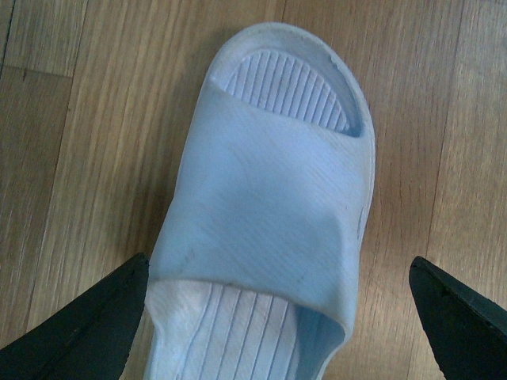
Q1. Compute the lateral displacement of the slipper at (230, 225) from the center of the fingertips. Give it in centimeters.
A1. left 1.7 centimetres

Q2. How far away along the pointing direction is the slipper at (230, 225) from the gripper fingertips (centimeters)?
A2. 2.0 centimetres

